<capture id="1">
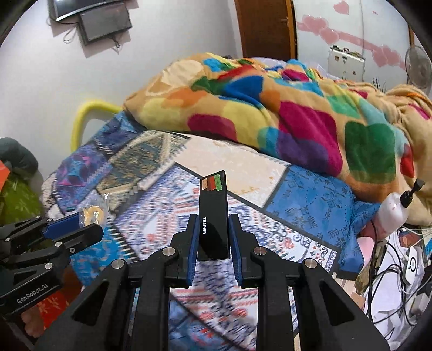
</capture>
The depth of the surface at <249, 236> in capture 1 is 9.1 centimetres.
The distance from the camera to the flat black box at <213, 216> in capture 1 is 12.5 centimetres.
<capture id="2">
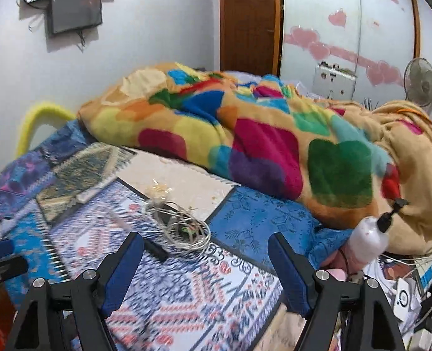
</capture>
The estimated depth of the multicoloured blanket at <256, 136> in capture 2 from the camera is 36.0 centimetres.
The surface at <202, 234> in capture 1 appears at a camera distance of 12.0 centimetres.
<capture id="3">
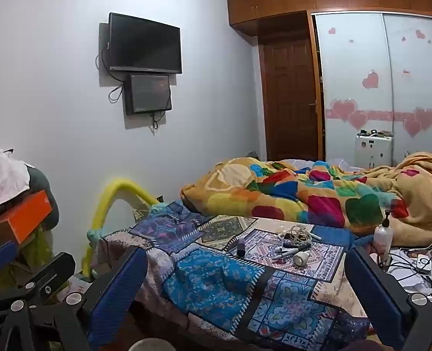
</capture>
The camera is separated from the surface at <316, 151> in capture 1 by 26.9 centimetres.
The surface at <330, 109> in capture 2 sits 38.6 centimetres from the camera.
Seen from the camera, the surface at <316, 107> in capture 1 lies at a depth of 28.4 centimetres.
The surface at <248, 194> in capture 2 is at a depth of 29.6 centimetres.
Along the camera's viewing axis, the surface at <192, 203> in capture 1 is 26.1 centimetres out.
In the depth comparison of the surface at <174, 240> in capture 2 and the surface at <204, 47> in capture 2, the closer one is the surface at <174, 240> in capture 2.
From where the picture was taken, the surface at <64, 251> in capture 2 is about 19.9 centimetres away.
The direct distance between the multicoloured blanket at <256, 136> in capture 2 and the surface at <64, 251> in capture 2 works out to 38.5 centimetres.
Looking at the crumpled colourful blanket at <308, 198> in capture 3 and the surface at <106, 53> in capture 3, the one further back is the surface at <106, 53> in capture 3.
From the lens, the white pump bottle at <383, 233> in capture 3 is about 60.6 centimetres away.
